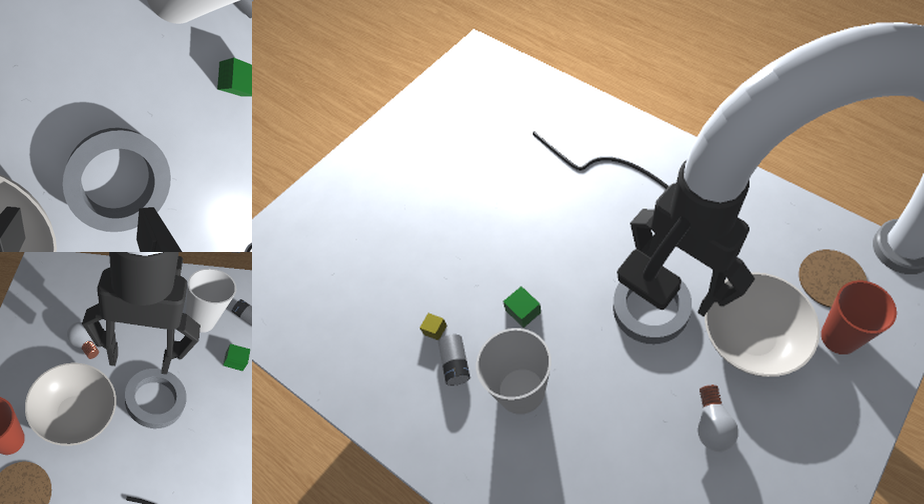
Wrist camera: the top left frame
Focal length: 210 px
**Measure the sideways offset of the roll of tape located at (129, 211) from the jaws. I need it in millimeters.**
48 mm right

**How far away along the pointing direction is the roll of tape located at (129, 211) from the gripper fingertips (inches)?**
3.7 in

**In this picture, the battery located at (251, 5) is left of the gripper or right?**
right

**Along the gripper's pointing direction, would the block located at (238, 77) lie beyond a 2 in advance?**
yes

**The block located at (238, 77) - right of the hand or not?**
yes

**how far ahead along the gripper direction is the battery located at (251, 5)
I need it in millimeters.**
89 mm

